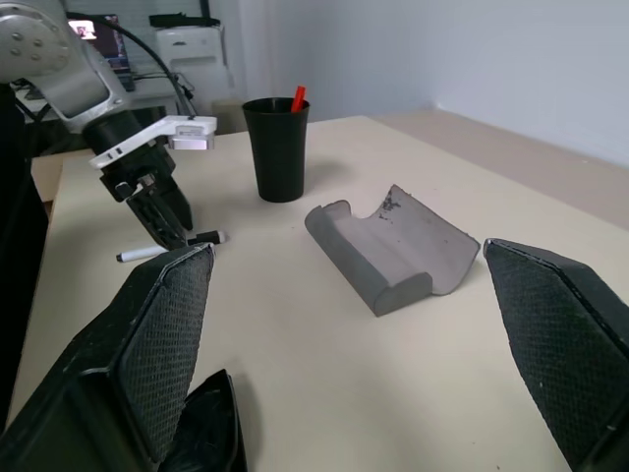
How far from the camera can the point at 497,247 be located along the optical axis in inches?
3.73

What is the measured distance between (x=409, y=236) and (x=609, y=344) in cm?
36.2

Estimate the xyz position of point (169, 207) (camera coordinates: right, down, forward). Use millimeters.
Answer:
(-141, -28, 390)

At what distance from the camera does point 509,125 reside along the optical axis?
71.9 cm

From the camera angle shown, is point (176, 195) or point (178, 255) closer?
point (178, 255)

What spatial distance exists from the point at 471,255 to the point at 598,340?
1.062ft

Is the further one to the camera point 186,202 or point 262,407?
point 186,202

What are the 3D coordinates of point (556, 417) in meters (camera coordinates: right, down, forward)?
(0.046, 0.034, 0.071)

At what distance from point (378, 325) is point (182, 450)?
16.7 centimetres

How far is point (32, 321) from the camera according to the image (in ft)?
1.10

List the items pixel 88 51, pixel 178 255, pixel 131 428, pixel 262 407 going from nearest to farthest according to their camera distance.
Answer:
pixel 131 428 → pixel 178 255 → pixel 262 407 → pixel 88 51

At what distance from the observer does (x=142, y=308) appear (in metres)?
0.07

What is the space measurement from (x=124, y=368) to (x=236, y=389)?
22.8cm

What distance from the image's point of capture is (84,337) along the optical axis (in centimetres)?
6.1

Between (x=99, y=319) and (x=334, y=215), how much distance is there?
0.38 m

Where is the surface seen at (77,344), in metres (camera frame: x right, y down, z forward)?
(-0.036, 0.017, 0.060)

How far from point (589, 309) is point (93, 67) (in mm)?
393

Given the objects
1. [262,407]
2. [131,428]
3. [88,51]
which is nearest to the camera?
[131,428]

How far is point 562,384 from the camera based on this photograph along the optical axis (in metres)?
0.07

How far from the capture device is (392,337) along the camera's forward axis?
30.2 centimetres

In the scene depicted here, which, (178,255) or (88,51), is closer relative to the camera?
(178,255)

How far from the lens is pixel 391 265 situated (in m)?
0.38

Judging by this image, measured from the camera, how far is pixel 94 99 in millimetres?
341
